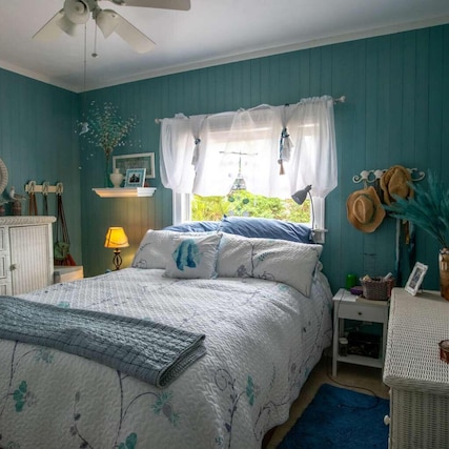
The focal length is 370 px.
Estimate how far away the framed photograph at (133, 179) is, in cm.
372.7
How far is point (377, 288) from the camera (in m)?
2.480
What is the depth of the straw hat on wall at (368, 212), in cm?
271.5
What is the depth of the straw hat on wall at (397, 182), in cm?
263.5
